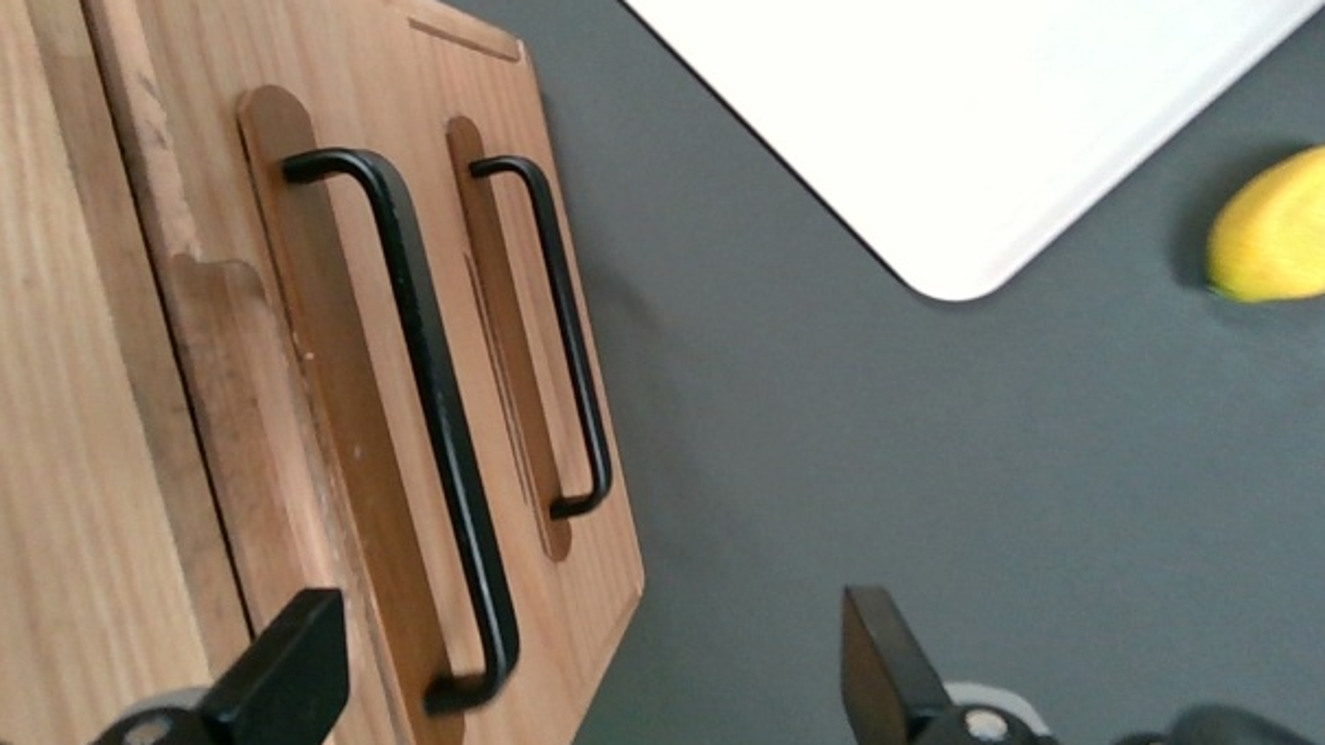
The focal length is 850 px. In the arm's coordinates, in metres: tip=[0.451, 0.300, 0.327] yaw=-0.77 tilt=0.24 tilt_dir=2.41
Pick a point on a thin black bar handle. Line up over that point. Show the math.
Thin black bar handle: at (393, 207)
Where the gripper would land: (770, 320)
Error right in the image ≈ -0.075 m
Error up in the image ≈ 0.072 m
Image right, in the arm's axes = (cos(yaw), sin(yaw)) = (cos(-0.77), sin(-0.77)) = (0.718, -0.696)
Image up, in the arm's axes = (-sin(yaw), cos(yaw)) = (0.696, 0.718)
Move = error right × image right + error up × image up = -0.075 × (0.718, -0.696) + 0.072 × (0.696, 0.718) = (-0.004, 0.104) m
Goal = tip + move = (0.451, 0.300) + (-0.004, 0.104) = (0.447, 0.404) m
Length of the move = √((-0.004)² + 0.104²) = 0.104 m
Lined up before the move (within 0.02 m)? 0.104 ≥ 0.02, so no
